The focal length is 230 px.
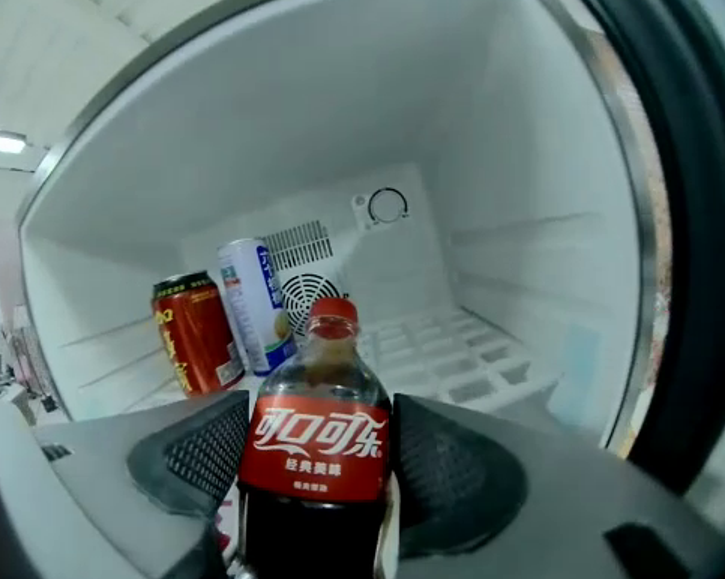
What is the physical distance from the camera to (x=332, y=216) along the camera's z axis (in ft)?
0.857

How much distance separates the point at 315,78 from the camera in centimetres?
9.7

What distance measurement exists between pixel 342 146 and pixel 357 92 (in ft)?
0.225

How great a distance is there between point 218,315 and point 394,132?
0.754ft

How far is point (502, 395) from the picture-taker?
0.382ft

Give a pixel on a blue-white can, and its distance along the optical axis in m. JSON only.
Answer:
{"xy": [249, 305], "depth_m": 0.189}

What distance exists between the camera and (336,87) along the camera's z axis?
0.357ft

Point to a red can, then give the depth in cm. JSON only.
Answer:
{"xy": [195, 336], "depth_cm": 15.6}

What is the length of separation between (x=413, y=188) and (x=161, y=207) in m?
0.277

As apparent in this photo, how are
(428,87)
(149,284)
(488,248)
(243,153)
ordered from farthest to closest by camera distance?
(149,284)
(488,248)
(243,153)
(428,87)

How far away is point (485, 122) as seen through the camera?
119 mm

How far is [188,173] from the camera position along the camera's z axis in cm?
13.6

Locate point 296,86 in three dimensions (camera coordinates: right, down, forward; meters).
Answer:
(-0.034, -0.116, 0.098)

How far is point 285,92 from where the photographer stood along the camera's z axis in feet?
0.327

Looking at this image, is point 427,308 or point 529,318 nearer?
point 529,318

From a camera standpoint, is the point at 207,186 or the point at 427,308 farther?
the point at 427,308

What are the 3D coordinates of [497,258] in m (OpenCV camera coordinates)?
(0.104, -0.023, 0.163)

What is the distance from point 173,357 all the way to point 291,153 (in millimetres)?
207

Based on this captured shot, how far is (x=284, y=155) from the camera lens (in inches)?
6.64

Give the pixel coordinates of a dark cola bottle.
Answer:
[315, 444]
